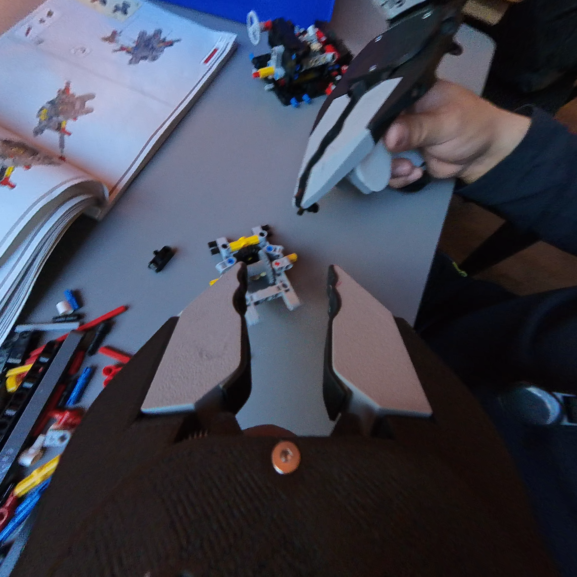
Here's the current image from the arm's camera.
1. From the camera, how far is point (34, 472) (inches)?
It's about 5.7 inches away.
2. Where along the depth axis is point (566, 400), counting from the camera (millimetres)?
That's 153 millimetres.
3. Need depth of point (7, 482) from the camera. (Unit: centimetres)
It's 14.4 centimetres away.
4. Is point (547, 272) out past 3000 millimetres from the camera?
No.
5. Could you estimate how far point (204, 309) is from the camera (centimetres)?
Maybe 9.6 centimetres.
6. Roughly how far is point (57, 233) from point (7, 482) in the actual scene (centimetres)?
15.8 centimetres
